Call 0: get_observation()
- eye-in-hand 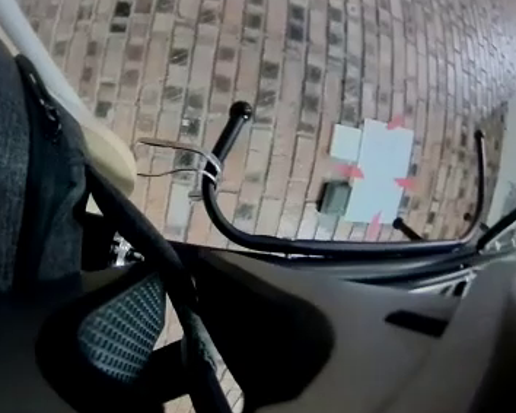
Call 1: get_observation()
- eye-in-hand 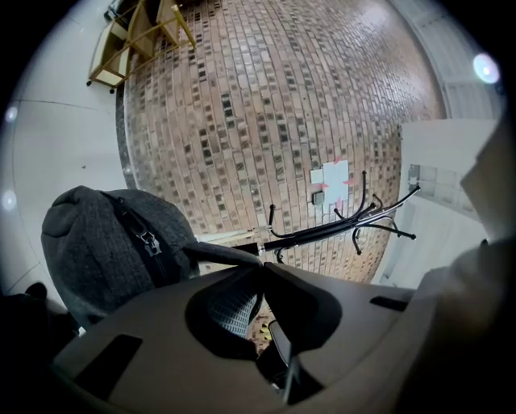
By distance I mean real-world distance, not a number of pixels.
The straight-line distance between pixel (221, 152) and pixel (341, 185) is 874 mm.
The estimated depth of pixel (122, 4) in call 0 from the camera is 349 mm.
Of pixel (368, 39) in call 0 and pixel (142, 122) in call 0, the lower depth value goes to pixel (142, 122) in call 0.
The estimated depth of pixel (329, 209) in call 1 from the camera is 869 mm.
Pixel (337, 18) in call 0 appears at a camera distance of 522 mm.
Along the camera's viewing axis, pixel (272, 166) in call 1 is 743 mm out.
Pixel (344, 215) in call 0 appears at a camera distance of 707 mm.
